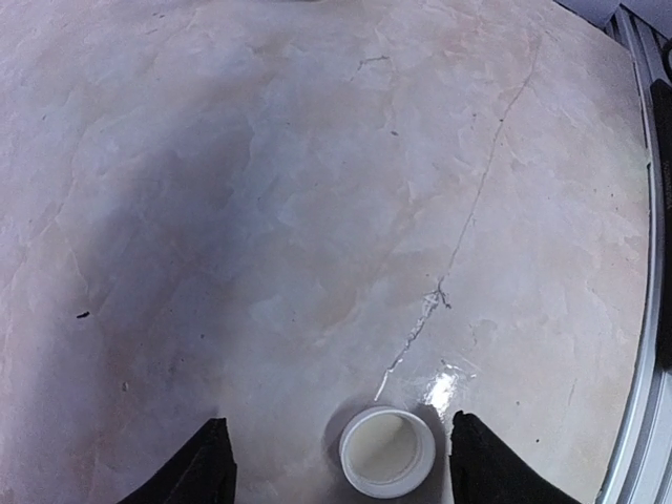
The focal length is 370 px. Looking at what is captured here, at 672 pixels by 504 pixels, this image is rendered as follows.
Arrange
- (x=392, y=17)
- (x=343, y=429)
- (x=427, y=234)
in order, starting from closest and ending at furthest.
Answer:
1. (x=343, y=429)
2. (x=427, y=234)
3. (x=392, y=17)

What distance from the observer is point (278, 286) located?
11.4 cm

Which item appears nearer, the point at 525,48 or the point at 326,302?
the point at 326,302

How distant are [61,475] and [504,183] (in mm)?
195

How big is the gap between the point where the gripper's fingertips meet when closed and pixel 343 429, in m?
0.008

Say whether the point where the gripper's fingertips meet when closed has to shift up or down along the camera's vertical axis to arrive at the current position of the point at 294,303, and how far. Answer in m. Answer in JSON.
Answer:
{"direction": "up", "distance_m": 0.035}

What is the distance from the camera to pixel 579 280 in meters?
0.124

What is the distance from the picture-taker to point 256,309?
4.36 inches

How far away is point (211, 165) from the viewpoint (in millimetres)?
125

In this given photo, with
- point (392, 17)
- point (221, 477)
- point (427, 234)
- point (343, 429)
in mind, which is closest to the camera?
point (221, 477)

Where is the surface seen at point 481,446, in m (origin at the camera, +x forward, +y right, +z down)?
(0.072, 0.033, 0.044)

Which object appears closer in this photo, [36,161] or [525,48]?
[36,161]

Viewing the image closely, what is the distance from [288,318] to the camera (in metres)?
0.111

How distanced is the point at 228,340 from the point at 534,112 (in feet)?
0.529

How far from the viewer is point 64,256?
0.109 m

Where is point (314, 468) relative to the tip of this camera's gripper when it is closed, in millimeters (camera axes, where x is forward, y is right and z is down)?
(3, -8, 13)

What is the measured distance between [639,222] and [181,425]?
0.208 meters

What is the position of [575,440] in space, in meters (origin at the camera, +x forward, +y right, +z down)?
(0.104, 0.087, 0.069)

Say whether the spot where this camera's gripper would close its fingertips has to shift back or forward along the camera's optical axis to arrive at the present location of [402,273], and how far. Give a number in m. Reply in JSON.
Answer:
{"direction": "forward", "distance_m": 0.024}

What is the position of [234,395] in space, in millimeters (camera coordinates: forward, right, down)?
(102, -30, 42)

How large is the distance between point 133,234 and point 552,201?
0.525ft

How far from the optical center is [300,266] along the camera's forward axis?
0.381ft

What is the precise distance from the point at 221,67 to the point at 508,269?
5.54 inches

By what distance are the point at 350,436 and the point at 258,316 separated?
45mm

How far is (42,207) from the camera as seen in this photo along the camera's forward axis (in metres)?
0.114

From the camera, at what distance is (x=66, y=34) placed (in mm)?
146
